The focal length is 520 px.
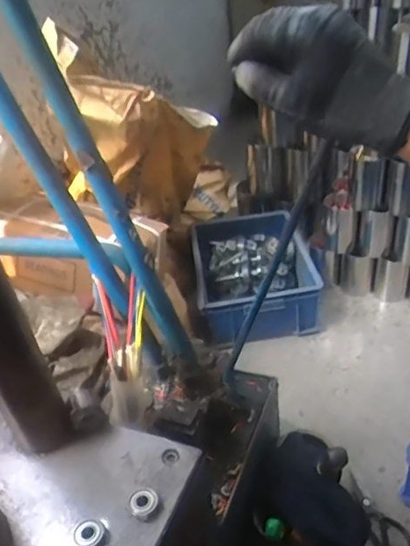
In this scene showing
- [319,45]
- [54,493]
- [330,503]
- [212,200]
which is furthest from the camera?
[212,200]

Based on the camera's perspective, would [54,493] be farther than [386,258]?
No

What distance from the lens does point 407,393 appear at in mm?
1133

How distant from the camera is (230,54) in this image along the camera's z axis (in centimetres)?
44.5

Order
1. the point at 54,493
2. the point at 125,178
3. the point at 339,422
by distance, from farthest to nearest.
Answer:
the point at 125,178, the point at 339,422, the point at 54,493

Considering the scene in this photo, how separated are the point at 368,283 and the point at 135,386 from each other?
0.911 metres

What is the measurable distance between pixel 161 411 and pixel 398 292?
0.873 meters

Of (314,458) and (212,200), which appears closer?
(314,458)

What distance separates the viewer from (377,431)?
107.2cm

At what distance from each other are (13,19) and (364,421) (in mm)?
958

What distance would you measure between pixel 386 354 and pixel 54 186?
91.2 centimetres

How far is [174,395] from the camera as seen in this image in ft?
2.426

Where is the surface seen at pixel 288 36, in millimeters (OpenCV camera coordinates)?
(61, -173, 400)

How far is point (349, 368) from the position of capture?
3.953 feet

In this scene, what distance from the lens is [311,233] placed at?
1.437 m

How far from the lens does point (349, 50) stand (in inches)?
16.08

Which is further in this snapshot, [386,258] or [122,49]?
[122,49]

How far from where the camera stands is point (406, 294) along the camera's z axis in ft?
4.499

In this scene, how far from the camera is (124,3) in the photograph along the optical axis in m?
1.612

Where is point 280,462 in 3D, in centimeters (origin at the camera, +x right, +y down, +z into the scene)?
(11.4, 28.7, 77.1)

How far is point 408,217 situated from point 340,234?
19.6 cm

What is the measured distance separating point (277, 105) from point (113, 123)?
71.8 centimetres

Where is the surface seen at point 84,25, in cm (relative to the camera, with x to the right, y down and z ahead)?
(-32.9, -67.3, 150.8)
